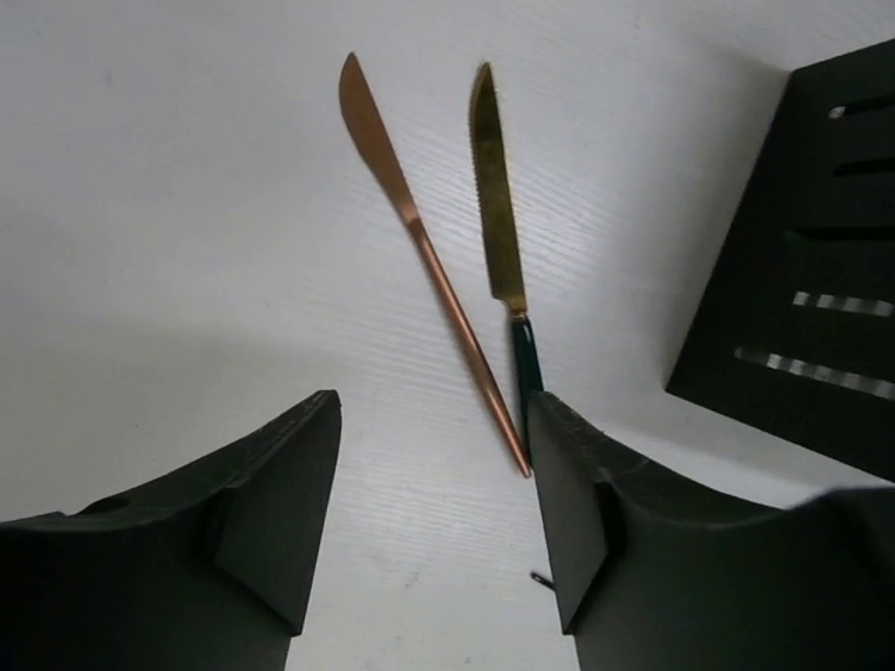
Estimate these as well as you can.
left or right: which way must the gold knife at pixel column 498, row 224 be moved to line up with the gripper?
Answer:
Left
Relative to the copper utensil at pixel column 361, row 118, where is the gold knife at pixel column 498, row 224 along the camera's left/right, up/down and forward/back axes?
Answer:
Right by 60 millimeters / down by 39 millimeters / forward by 26 millimeters
